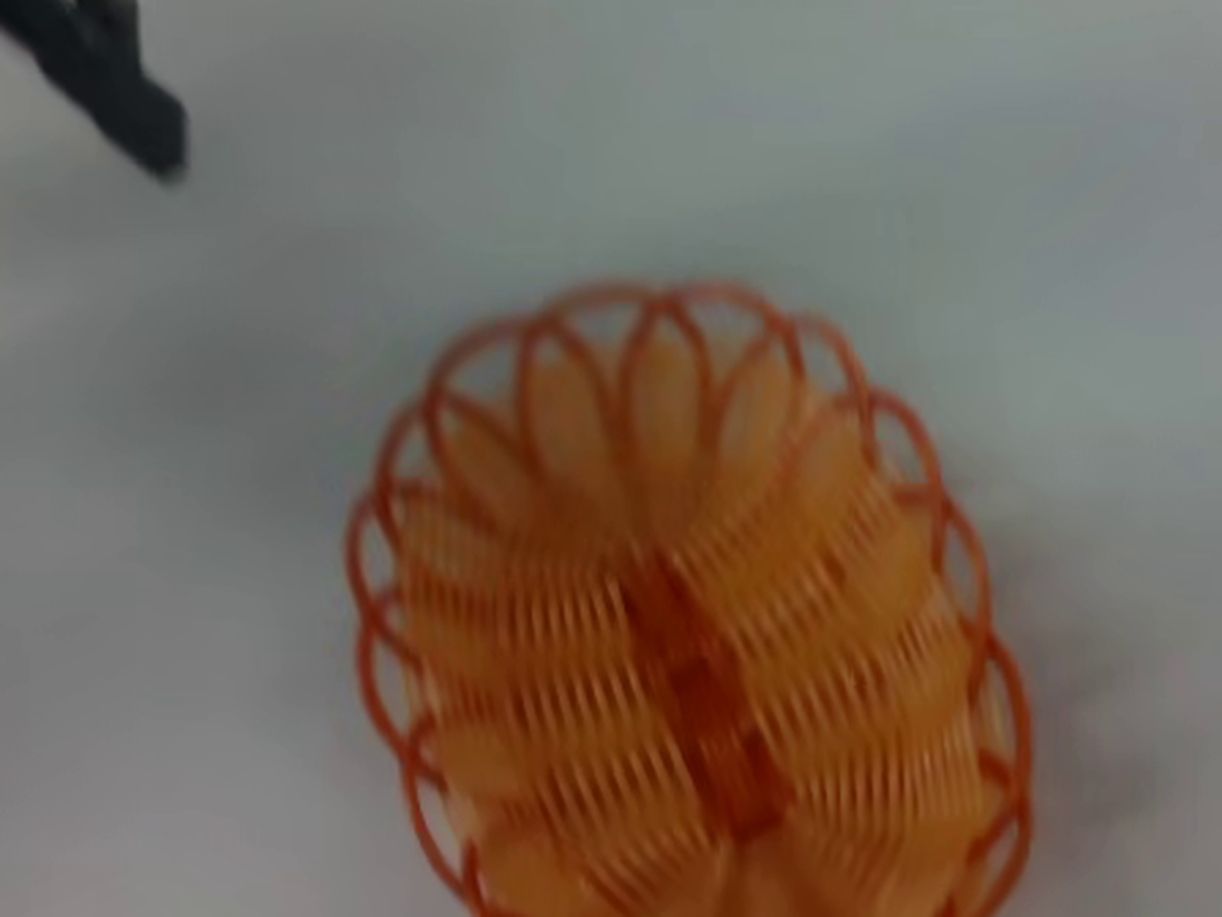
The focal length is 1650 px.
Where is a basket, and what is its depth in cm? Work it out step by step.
Position in the image: (710, 719)
Opposite edges: (403, 776), (982, 563)
Span in pixels = √((982 - 403)² + (776 - 563)²) = 617 px
True span ≈ 13.3 cm
Distance from the camera = focal length · true span / span in pixels = 1650 · 13.3 / 617 = 35.6 cm
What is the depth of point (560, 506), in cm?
37.9
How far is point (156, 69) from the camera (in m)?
0.524
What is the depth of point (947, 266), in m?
0.420
